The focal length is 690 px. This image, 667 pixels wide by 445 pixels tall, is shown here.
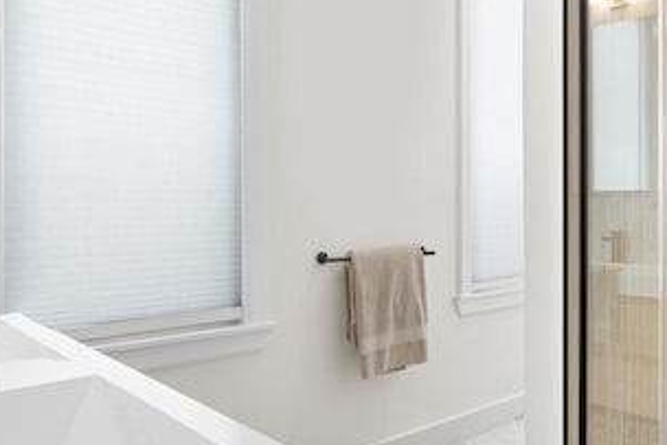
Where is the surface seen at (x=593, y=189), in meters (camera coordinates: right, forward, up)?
(0.67, 1.69, 0.08)

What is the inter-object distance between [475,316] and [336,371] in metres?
0.84

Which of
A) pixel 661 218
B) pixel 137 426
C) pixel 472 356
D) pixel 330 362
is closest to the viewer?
pixel 137 426

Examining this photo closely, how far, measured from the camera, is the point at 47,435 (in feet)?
3.73

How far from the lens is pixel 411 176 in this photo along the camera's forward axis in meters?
2.80

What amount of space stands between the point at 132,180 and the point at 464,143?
1.46 metres

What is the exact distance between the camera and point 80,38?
2043 millimetres

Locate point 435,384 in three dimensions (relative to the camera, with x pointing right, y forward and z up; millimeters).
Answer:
(448, 2932, -699)

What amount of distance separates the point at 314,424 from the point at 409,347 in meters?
0.46

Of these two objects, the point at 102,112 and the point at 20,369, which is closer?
the point at 20,369

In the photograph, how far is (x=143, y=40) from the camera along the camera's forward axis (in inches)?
84.5

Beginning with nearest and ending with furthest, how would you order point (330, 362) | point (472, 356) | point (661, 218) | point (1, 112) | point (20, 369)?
point (20, 369) → point (661, 218) → point (1, 112) → point (330, 362) → point (472, 356)

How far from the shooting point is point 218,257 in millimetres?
2297

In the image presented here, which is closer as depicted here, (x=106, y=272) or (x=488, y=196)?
(x=106, y=272)

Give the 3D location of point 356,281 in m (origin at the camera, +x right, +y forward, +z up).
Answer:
(0.09, 2.54, -0.22)

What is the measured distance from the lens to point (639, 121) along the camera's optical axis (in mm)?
1622

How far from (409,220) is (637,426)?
52.6 inches

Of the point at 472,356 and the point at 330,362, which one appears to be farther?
the point at 472,356

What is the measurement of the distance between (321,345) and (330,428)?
0.31 metres

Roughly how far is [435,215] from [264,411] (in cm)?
108

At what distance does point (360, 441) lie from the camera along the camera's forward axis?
2.65 meters

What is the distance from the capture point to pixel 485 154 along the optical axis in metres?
3.16

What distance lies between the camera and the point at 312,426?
2.50 m
